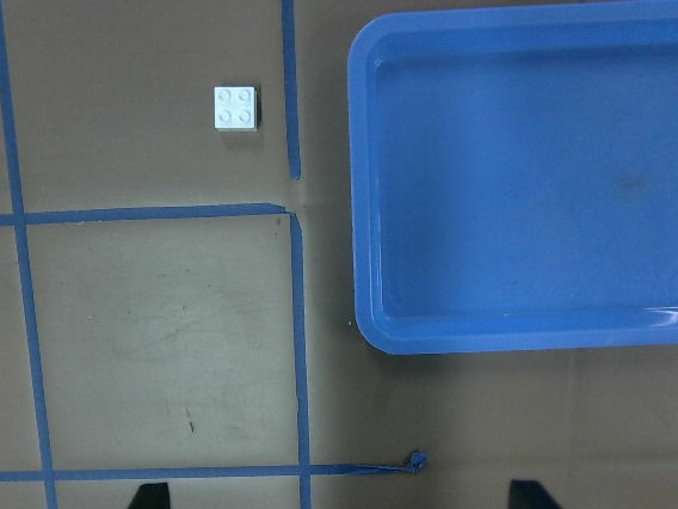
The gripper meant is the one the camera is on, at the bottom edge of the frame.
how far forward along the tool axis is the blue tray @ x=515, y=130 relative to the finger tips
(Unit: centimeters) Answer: 31.6
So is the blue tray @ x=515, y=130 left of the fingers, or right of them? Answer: right
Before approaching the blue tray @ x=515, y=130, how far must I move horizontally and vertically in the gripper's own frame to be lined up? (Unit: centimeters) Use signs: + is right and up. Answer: [16.3, 15.3]
